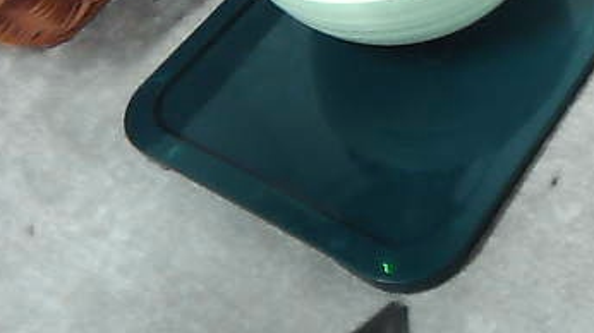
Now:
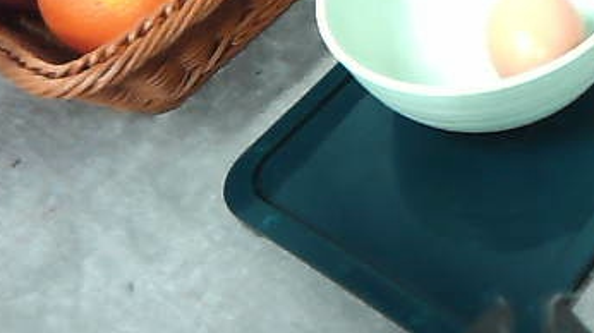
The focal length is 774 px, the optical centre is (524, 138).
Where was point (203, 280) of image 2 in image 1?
[108, 218]
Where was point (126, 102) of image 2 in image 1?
[10, 35]
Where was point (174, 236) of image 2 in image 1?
[74, 174]
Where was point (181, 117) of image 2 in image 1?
[74, 50]
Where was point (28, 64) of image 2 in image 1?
out of view
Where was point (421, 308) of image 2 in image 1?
[341, 231]
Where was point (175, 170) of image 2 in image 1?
[71, 106]
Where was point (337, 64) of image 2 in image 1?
out of view
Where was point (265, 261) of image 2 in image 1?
[174, 195]
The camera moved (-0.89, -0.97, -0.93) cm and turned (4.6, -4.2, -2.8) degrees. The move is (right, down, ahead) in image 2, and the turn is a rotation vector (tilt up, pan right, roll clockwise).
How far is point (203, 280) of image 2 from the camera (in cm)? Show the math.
Same point in image 1: (108, 218)
Lens distortion: small
With the camera's turn undone = (108, 218) rotated by (-4.6, 4.2, 2.8) degrees = (170, 259)
Parallax in x = 170 - 203 = -33 px
Pixels from centre = 170 - 524 = -354 px
Depth = (focal length * move right - pixels from centre * move ahead) / parallax = (774 * (-0.89) - (-354) * (-0.93)) / (-33) = (-688.86 - 329.22) / (-33) = -1018.08 / (-33) = 30.9 cm
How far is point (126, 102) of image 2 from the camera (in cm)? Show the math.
Same point in image 1: (10, 35)
Lens distortion: small
With the camera's turn undone = (10, 35) rotated by (-4.6, 4.2, 2.8) degrees = (96, 79)
Parallax in x = 96 - 126 = -30 px
Pixels from centre = 96 - 524 = -428 px
Depth = (focal length * move right - pixels from centre * move ahead) / parallax = (774 * (-0.89) - (-428) * (-0.93)) / (-30) = (-688.86 - 398.04) / (-30) = -1086.9 / (-30) = 36.2 cm
